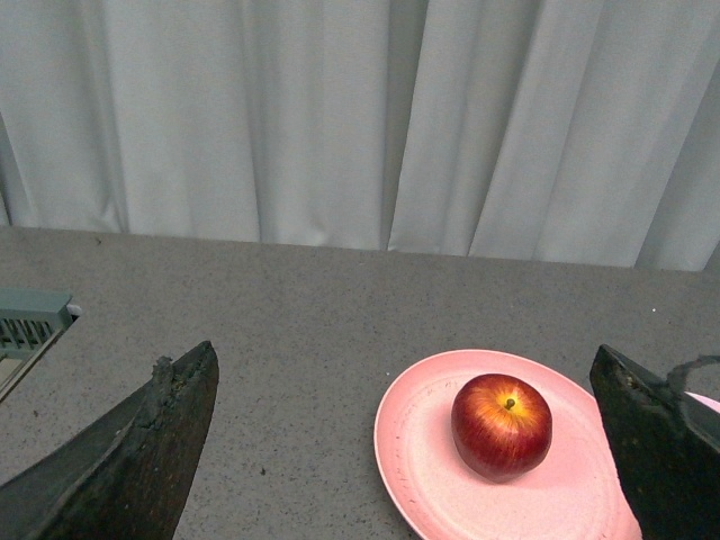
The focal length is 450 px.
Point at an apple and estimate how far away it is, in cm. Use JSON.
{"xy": [502, 428], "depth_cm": 34.2}
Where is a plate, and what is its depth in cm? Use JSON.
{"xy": [417, 451], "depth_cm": 39.4}
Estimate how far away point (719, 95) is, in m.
0.59
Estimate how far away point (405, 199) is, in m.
0.65
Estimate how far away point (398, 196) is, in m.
0.64
